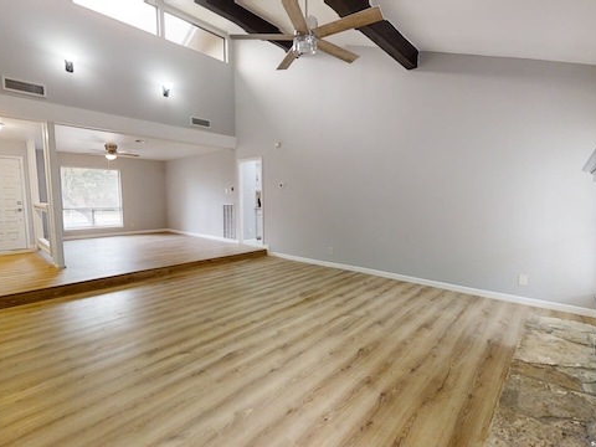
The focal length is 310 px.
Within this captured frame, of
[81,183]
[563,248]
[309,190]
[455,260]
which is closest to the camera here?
[563,248]

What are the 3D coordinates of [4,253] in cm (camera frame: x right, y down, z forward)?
(-567, 59, 563)

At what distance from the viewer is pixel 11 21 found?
12.7 feet

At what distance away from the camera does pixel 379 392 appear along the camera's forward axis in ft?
6.98

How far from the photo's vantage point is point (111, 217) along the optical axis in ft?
28.3

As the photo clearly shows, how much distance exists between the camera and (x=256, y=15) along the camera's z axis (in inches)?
173

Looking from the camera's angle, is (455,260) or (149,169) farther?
(149,169)

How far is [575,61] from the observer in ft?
11.4

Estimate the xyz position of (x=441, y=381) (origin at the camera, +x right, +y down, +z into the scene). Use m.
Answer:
(1.04, 1.15, 2.29)

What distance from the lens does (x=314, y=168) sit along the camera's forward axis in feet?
18.6

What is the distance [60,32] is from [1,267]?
12.1ft

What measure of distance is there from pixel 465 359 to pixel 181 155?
26.1 ft

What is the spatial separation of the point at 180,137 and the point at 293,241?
3.02 metres

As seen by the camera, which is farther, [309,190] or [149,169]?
[149,169]

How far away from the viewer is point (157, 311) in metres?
3.41

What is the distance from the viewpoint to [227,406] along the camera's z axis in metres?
1.93

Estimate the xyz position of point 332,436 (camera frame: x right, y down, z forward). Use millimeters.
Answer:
(187, 1194, 1732)

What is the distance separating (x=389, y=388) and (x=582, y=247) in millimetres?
3049

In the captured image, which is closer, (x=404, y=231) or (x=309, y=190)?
(x=404, y=231)

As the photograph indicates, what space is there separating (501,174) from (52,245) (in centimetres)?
653

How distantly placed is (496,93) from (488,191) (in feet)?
3.98

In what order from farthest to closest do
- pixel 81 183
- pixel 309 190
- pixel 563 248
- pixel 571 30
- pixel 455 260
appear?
pixel 81 183, pixel 309 190, pixel 455 260, pixel 563 248, pixel 571 30

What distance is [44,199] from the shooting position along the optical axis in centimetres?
676
